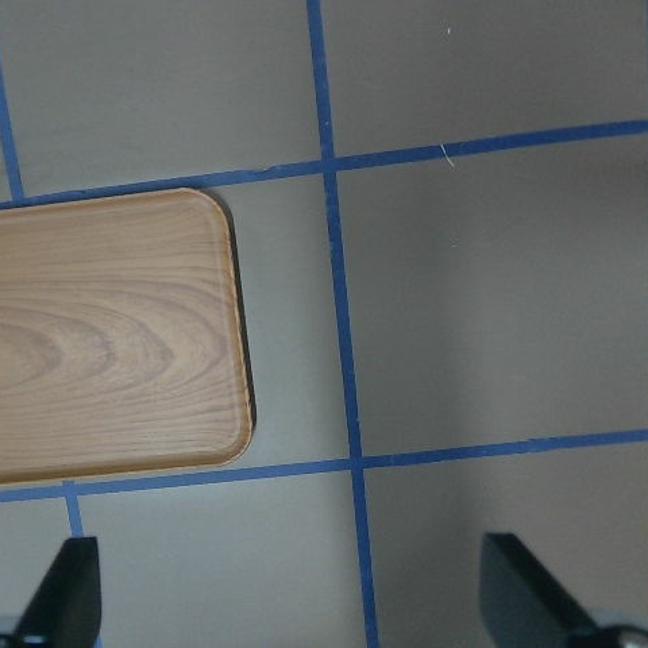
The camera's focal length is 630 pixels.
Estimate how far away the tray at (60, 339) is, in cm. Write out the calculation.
Real size ≈ 22.5 cm
Edge pixels: (34, 207), (66, 478)
Size in pixels = sqrt((66 - 34)^2 + (478 - 207)^2) = 273 px
Depth = focal length * real size / size in pixels = 630 * 22.5 / 273 = 51.9 cm
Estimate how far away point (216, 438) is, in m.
0.514
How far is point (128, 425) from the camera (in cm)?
51.7
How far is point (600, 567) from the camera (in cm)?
52.3
